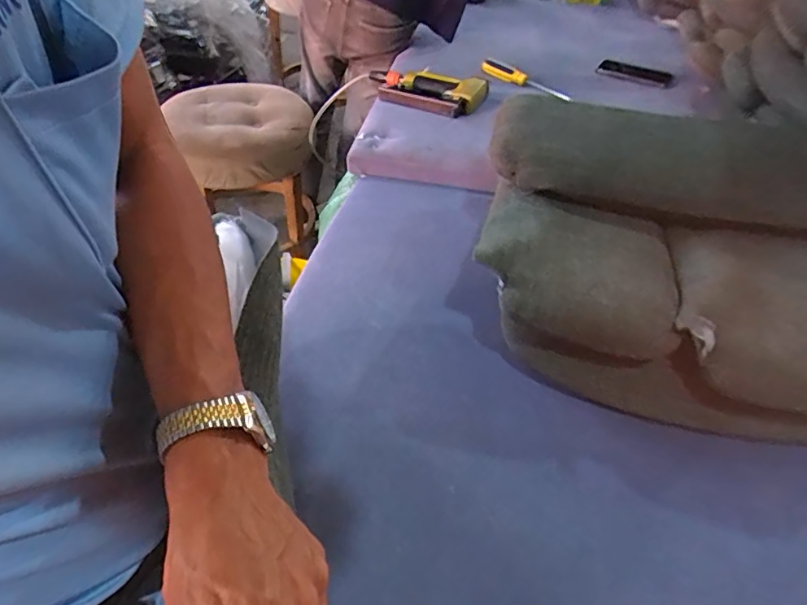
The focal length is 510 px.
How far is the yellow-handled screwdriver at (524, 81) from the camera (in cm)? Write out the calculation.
Opposite edges: (481, 65), (571, 97)
True span across the view ≈ 20.6 cm
Apparent span = √((571 - 481)² + (97 - 65)²) = 96 px
Depth = focal length · true span / apparent span = 510 · 20.6 / 96 = 109.4 cm
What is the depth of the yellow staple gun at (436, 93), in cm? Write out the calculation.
Opposite edges: (369, 77), (487, 95)
True span across the view ≈ 25.1 cm
Apparent span = √((487 - 369)² + (95 - 77)²) = 119 px
Depth = focal length · true span / apparent span = 510 · 25.1 / 119 = 107.6 cm
